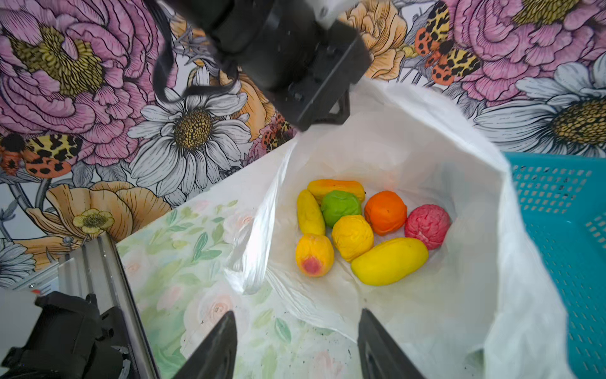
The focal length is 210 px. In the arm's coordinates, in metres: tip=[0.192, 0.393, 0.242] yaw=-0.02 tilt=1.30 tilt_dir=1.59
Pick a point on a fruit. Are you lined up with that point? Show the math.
Fruit: pixel (352, 236)
Going straight down, the gripper lands: below the picture
Gap right in the picture ≈ 0.071 m
Gap up in the picture ≈ 0.178 m
Picture right, in the arm's axes = (cos(yaw), sin(yaw)) = (cos(-0.02), sin(-0.02)) = (1.000, -0.020)
Picture up, in the arm's axes = (-sin(yaw), cos(yaw)) = (0.020, 1.000)
Move = gap right × picture right + gap up × picture up = 0.071 × (1.000, -0.020) + 0.178 × (0.020, 1.000) = (0.075, 0.177) m
Target = tip + move = (0.192, 0.393) + (0.075, 0.177) = (0.267, 0.570) m
Length of the move = √(0.075² + 0.177²) = 0.192 m
Lined up (within 0.02 m)? 0.192 ≥ 0.02, so no
